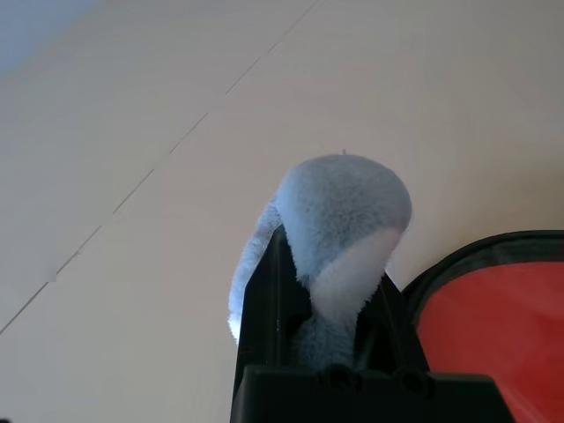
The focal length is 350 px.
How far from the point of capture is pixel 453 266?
0.652 feet

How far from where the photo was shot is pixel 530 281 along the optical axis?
0.594 feet

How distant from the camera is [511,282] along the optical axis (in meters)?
0.185

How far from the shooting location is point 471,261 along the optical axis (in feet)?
0.649

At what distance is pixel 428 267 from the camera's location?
8.07 inches

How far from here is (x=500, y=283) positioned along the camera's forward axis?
0.186 meters

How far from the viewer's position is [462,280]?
195 millimetres

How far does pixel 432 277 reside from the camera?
20.0 cm

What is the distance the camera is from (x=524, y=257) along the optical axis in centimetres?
19.0

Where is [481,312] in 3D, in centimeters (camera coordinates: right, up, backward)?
(10.4, -5.2, -18.2)
